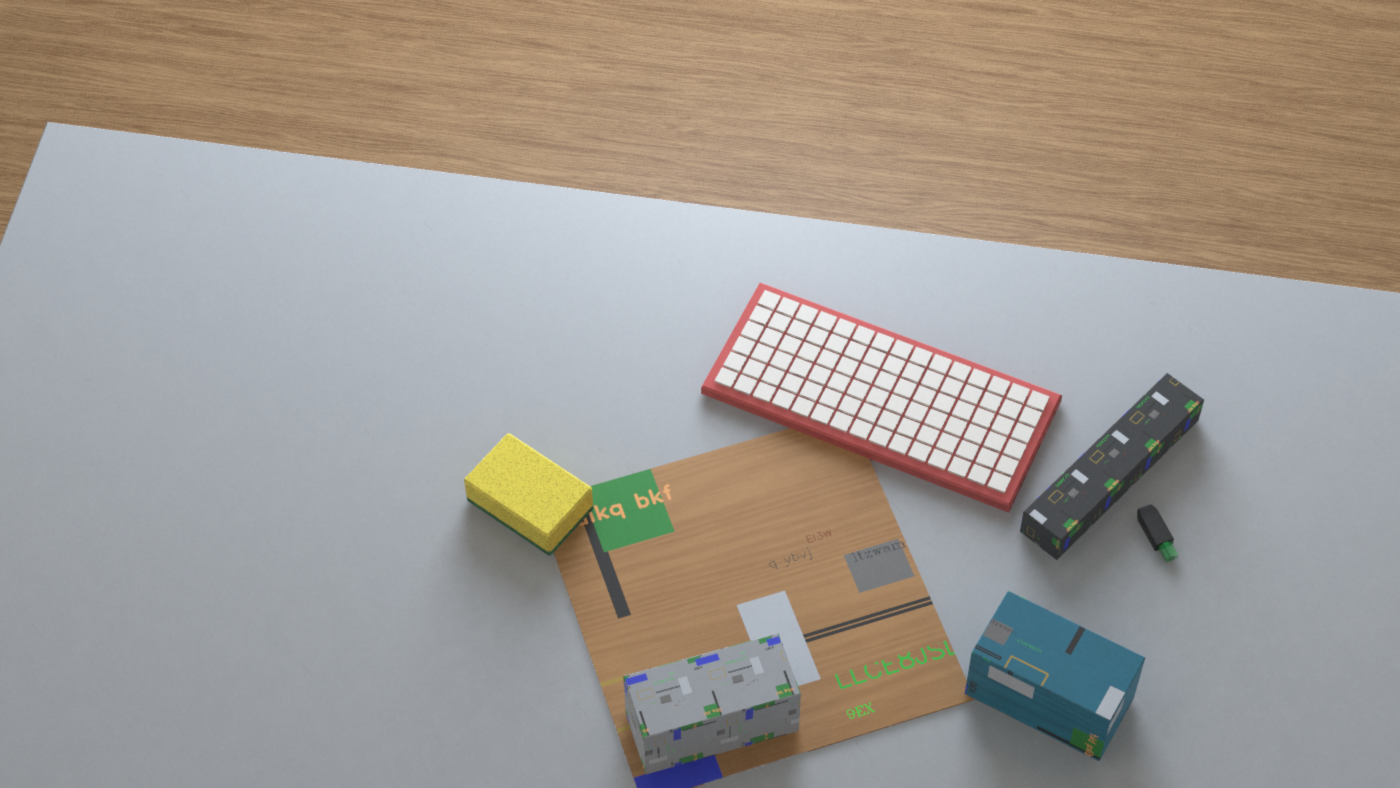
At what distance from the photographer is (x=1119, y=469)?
2318 mm

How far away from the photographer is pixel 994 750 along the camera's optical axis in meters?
2.209

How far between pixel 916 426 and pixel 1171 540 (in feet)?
0.810

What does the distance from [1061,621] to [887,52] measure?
1.707 m

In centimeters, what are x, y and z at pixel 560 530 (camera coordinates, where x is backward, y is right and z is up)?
(-229.9, -12.2, -11.9)

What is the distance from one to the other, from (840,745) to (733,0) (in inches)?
71.57

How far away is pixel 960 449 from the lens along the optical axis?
2.353 meters

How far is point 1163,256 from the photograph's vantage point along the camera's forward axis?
11.660 ft

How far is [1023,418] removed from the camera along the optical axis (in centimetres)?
237.1

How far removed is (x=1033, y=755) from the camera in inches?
86.87

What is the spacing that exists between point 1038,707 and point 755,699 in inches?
9.31

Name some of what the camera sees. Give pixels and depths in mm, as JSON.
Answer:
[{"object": "keyboard", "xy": [883, 396], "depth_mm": 2385}, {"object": "box", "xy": [1053, 675], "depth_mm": 2160}]

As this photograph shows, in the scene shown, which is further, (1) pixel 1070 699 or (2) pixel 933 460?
(2) pixel 933 460

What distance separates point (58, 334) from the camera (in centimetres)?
244.9

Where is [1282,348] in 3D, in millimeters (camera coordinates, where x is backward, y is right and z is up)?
(-2431, 537, 42)

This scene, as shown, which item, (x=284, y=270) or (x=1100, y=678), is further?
(x=284, y=270)

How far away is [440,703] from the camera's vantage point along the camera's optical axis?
7.339 feet

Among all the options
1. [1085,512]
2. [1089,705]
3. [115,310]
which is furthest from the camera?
[115,310]
